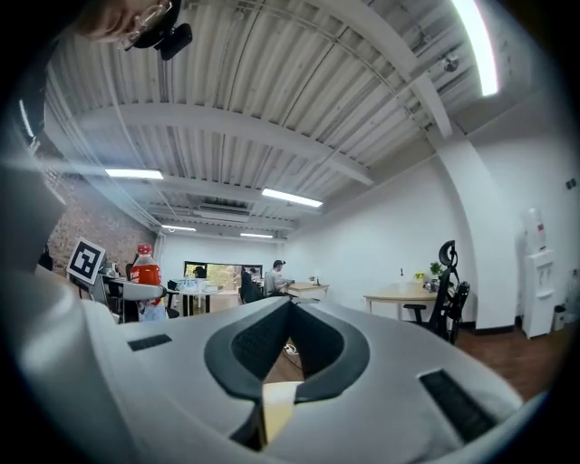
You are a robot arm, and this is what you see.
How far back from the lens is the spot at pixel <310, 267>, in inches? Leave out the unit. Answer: 155
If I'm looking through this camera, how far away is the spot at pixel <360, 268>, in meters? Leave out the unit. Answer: 2.55
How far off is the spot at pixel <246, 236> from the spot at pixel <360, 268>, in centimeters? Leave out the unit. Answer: 387
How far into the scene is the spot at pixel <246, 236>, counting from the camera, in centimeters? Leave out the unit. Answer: 497
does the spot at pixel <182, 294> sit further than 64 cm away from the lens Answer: yes
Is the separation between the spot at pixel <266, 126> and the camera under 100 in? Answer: yes
